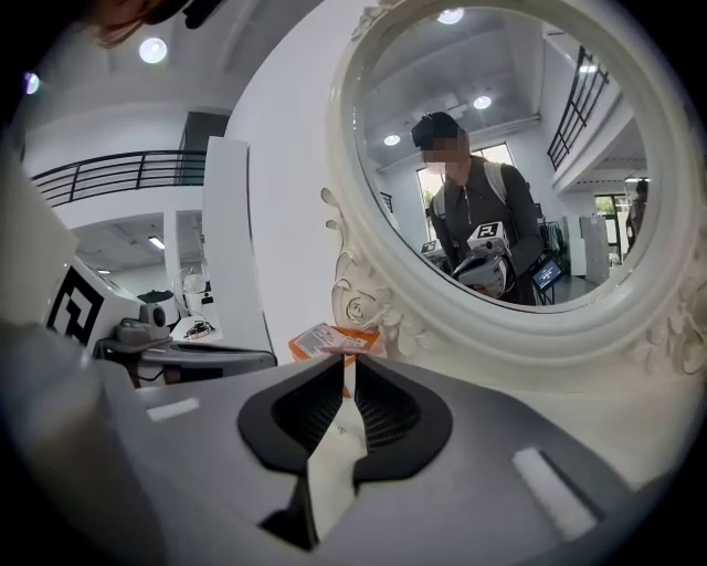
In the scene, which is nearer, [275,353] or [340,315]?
[340,315]

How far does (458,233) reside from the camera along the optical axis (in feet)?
0.61

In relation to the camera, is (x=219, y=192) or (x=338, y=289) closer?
(x=338, y=289)

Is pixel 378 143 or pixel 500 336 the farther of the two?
pixel 378 143

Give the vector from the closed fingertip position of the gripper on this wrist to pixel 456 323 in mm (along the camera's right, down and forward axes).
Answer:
(125, -1, 61)

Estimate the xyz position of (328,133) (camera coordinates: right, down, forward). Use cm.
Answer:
(-4.5, -27.1, 25.5)

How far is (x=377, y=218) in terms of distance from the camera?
23.6 centimetres

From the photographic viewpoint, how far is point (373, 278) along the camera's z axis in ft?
0.84

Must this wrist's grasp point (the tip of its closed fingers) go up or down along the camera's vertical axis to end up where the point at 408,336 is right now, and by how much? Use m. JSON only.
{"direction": "down", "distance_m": 0.034}

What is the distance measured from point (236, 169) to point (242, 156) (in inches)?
4.14

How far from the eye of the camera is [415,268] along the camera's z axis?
20.2 cm

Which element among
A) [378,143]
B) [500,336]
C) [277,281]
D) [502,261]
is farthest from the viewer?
[277,281]

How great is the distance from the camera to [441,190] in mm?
193

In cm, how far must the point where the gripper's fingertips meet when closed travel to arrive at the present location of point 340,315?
20.6

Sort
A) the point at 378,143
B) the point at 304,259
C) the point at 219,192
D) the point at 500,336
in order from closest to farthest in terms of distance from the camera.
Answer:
the point at 500,336, the point at 378,143, the point at 304,259, the point at 219,192

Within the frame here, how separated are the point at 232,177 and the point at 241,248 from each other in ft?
1.38

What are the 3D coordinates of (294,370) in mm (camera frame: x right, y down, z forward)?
(-32, 52, 83)

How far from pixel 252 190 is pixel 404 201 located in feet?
2.85

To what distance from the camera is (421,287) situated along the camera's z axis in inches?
7.58

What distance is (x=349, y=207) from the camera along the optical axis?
0.25m

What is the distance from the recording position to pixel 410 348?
23.0 cm

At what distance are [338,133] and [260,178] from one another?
1.937 ft

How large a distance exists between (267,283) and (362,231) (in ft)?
2.06

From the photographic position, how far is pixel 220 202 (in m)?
0.71

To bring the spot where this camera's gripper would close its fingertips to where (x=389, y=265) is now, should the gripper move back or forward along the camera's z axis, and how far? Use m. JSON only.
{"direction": "forward", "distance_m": 0.114}

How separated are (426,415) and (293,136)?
1.959 feet

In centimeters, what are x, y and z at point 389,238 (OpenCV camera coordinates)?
(5.1, -5.5, 22.5)
